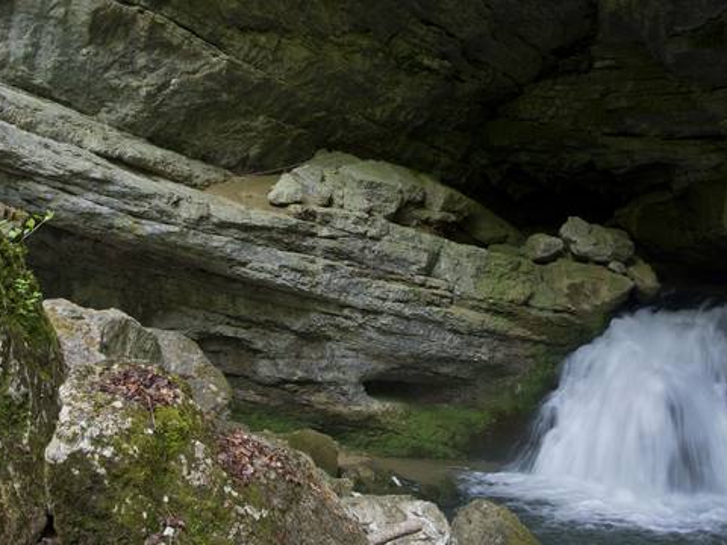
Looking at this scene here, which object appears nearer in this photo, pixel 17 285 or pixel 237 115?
pixel 17 285

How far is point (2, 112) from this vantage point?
10.8 metres

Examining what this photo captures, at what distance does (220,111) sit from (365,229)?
320 centimetres

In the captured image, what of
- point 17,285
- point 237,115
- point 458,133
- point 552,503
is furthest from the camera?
point 458,133

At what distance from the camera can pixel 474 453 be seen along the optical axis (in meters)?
14.6

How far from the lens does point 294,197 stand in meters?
13.1

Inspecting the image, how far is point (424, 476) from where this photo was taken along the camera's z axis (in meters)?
12.8

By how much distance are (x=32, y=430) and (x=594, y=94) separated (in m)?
14.0

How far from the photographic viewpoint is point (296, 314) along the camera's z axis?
13169 mm

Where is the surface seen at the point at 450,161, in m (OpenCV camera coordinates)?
(1.87, -2.40, 17.20)

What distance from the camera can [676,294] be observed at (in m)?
16.8

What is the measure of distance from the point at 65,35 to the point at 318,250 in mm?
5029

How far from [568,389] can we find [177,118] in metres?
8.32

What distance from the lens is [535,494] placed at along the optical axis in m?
11.8

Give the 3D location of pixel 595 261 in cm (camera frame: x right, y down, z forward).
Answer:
(445, -22, 1549)

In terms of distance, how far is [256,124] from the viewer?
1399cm

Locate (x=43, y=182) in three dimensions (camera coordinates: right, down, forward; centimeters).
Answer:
(-446, -125, 1081)

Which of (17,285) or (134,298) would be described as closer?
(17,285)

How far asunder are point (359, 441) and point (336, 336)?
2.13 metres

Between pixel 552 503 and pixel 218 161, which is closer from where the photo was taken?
pixel 552 503

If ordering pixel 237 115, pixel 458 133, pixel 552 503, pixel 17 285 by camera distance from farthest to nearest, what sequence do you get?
pixel 458 133
pixel 237 115
pixel 552 503
pixel 17 285

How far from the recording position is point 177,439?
3.43m

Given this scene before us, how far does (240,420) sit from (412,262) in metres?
4.06
